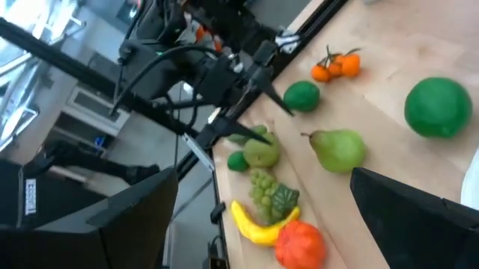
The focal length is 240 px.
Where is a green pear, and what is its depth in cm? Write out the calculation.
Location: (260, 153)
Edges: (244, 158), (279, 146)
Span in the image = √((279 - 244)² + (158 - 146)²) = 37 px
Real span ≈ 8.1 cm
Distance = focal length · real span / span in the image = 240 · 8.1 / 37 = 52.5 cm
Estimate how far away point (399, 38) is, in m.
0.452
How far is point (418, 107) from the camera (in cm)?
30.5
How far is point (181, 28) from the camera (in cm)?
34.8
